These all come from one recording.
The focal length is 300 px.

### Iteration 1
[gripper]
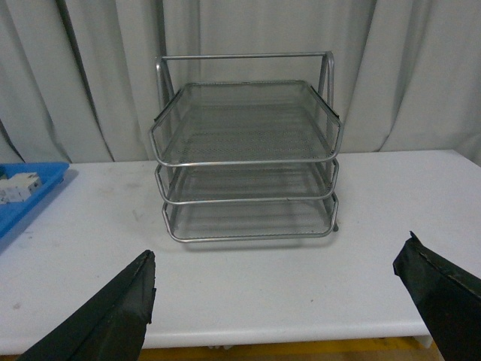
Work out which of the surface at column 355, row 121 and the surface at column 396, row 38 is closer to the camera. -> the surface at column 396, row 38
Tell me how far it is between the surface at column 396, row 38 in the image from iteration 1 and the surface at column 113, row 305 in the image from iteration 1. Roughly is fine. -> approx. 698mm
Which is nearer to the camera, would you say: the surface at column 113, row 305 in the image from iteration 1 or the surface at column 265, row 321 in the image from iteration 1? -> the surface at column 113, row 305 in the image from iteration 1

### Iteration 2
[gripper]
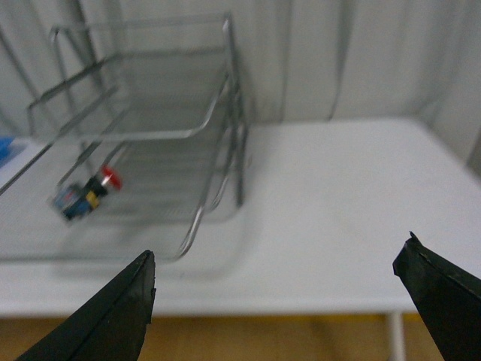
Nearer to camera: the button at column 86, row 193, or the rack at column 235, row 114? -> the button
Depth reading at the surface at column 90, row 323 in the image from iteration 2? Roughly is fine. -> approx. 67mm
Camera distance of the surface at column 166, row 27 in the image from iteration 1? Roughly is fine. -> approx. 573mm
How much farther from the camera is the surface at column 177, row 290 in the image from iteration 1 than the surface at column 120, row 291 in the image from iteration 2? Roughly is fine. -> 337mm
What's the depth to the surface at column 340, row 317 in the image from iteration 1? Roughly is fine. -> approx. 370mm
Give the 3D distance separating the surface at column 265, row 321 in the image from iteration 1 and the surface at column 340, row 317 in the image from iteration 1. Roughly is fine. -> approx. 94mm
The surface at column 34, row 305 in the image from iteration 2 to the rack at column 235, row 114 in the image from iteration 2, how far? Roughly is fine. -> approx. 383mm
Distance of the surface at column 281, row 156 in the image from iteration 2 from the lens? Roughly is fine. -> approx. 609mm
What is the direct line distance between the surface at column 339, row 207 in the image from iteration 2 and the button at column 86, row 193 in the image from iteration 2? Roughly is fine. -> approx. 371mm
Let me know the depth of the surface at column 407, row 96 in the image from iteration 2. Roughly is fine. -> approx. 665mm
